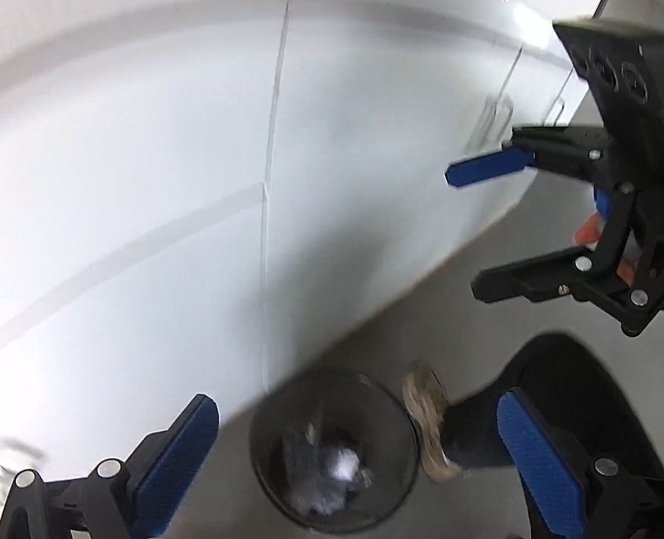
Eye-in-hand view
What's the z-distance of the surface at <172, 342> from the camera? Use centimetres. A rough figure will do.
30
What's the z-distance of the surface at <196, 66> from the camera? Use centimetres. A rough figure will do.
15
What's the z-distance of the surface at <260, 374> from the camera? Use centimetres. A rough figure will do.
52
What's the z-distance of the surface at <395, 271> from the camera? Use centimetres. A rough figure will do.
65
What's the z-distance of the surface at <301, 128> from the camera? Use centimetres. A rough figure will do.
24
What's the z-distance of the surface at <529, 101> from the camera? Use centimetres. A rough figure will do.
54
